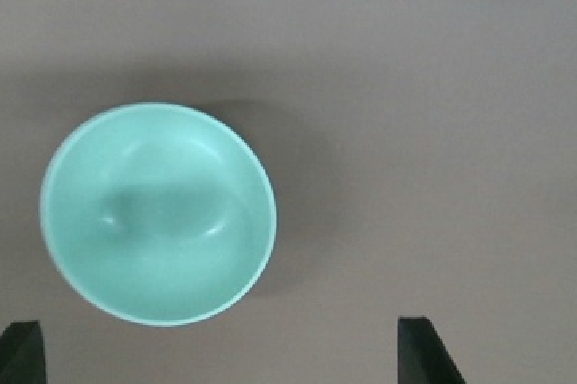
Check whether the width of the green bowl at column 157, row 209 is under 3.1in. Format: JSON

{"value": false}

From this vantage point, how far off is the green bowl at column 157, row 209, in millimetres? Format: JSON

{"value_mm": 401}

